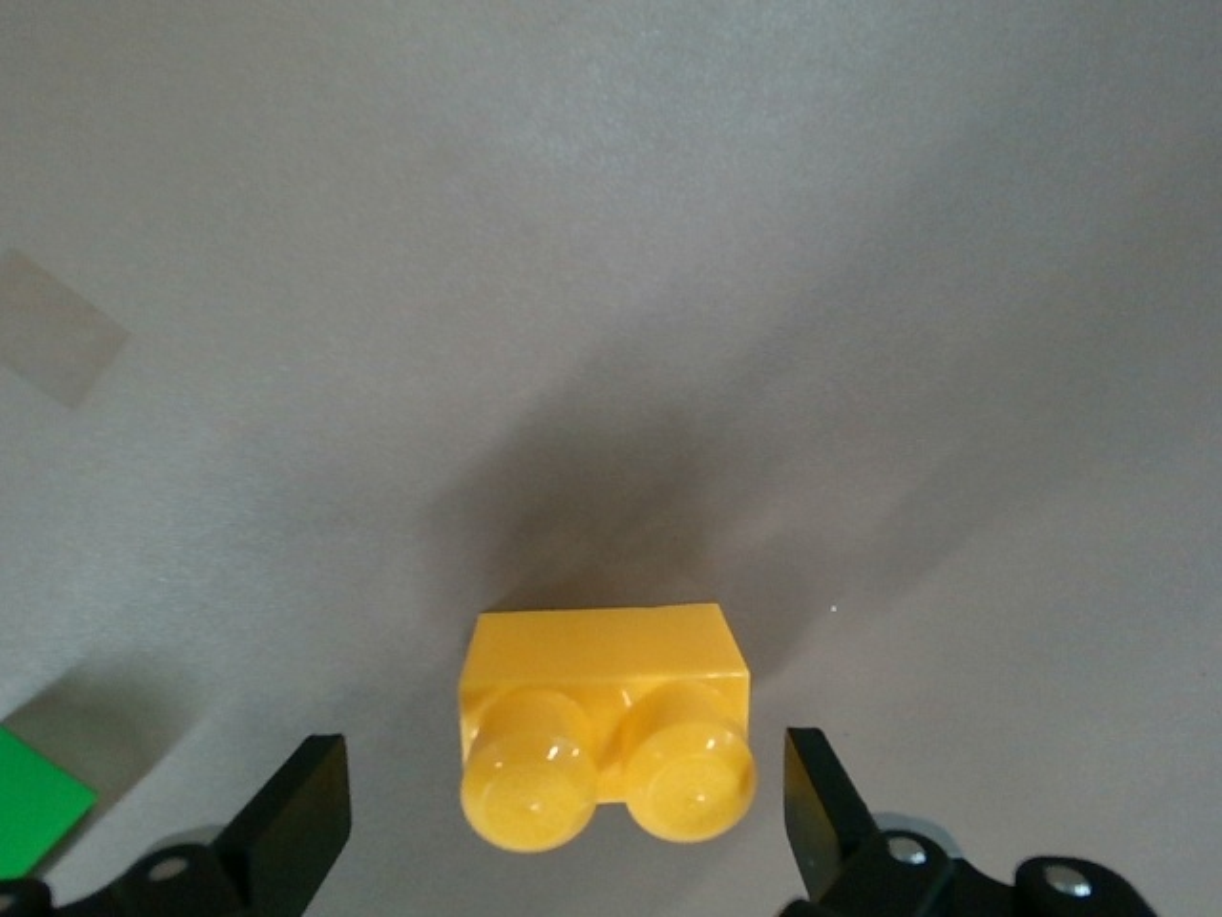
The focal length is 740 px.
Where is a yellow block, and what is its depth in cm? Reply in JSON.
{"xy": [596, 705], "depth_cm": 15.9}
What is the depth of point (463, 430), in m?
0.178
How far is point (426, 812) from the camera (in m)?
0.199
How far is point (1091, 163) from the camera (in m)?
0.177
